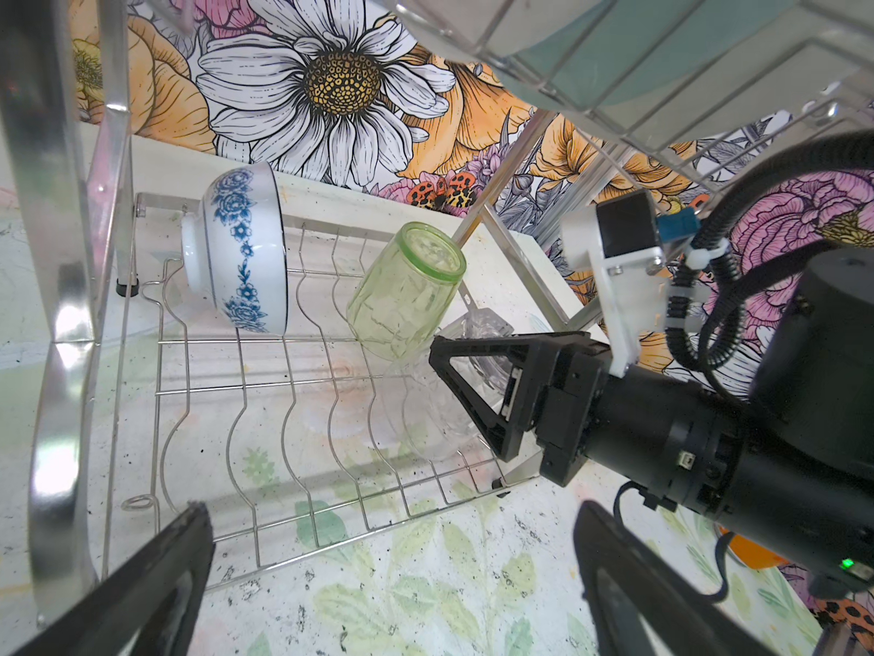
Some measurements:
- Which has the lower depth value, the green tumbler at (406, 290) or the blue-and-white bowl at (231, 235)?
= blue-and-white bowl
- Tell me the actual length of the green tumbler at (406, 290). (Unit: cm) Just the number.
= 11
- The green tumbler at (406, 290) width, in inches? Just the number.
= 3
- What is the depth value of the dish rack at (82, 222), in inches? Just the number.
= 4
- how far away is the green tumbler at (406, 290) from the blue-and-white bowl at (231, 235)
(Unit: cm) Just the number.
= 13
